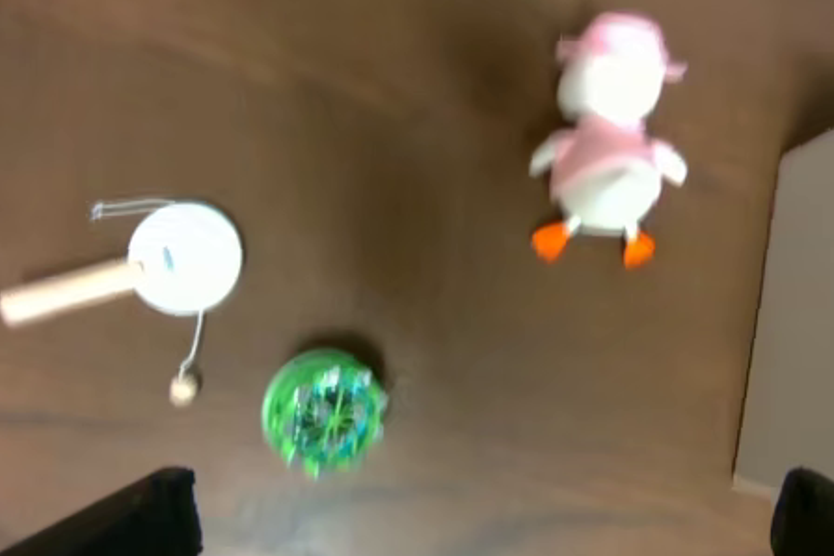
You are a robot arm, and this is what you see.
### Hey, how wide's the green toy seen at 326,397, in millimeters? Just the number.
50

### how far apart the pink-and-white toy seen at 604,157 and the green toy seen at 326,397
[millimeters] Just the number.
167

